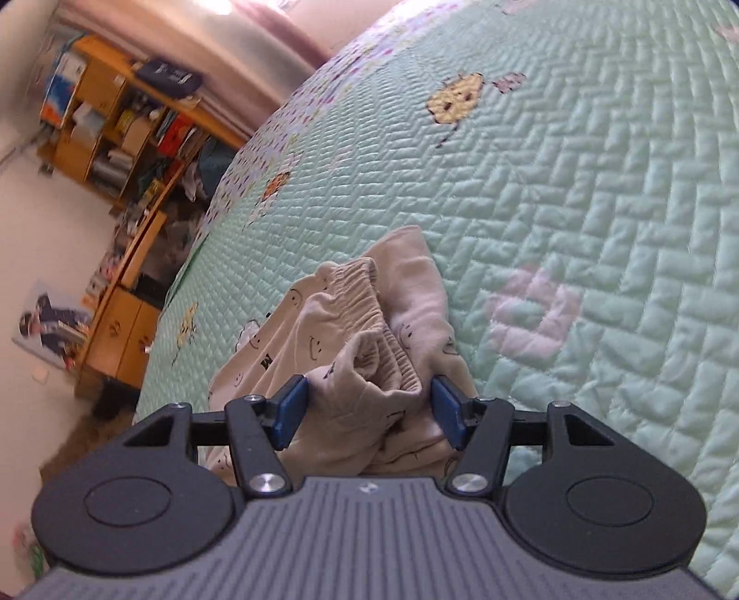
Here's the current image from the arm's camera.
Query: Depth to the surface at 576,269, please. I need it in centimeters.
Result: 14.4cm
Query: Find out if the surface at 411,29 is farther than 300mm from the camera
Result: yes
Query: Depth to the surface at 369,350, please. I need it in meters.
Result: 0.135m
